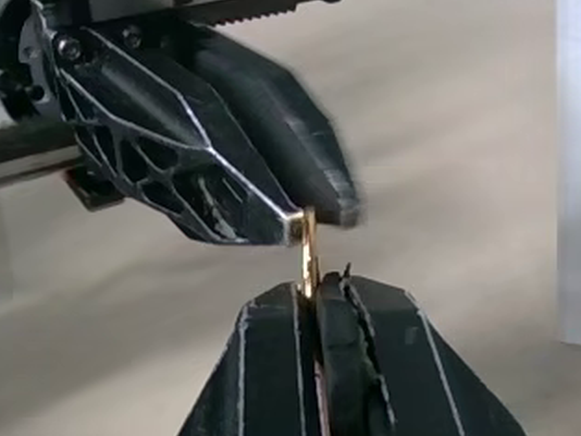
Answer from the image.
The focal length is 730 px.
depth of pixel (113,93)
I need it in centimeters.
13.5 cm
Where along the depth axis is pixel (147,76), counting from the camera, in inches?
5.1 in
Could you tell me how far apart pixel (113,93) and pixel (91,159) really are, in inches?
1.0 in
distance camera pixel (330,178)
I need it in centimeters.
10.5 cm
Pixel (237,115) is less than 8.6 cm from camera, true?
No
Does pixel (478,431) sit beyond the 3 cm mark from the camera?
Yes
